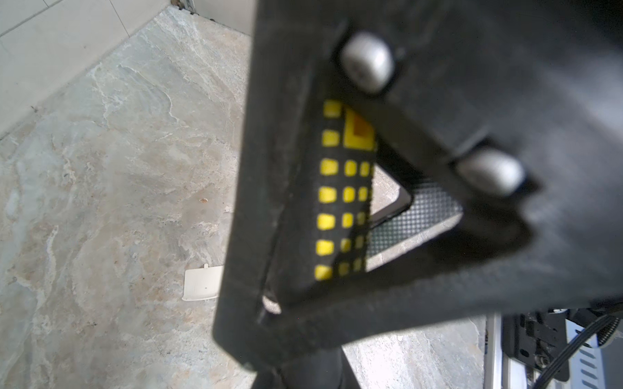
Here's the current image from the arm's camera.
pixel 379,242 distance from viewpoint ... 84 millimeters
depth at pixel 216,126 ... 382 millimeters
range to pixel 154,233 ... 291 millimeters
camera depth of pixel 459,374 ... 271 millimeters
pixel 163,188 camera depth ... 320 millimeters
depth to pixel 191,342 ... 244 millimeters
